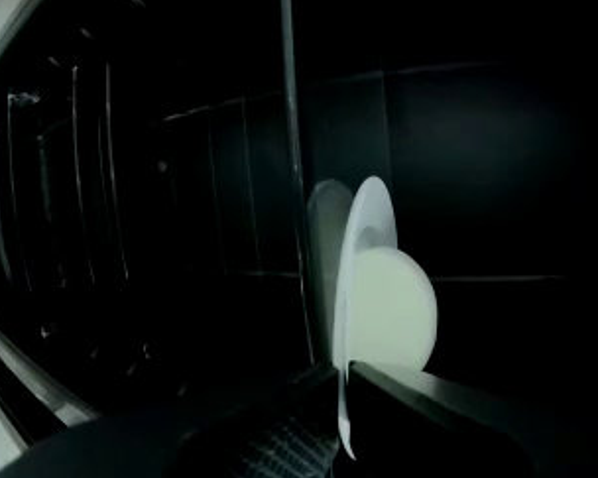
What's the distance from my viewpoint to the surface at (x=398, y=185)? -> roughly 32 cm
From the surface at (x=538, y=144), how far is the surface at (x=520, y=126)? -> roughly 3 cm
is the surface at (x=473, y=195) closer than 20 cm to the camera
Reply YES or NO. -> NO
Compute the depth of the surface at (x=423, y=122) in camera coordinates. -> roughly 29 cm
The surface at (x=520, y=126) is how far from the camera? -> roughly 25 cm
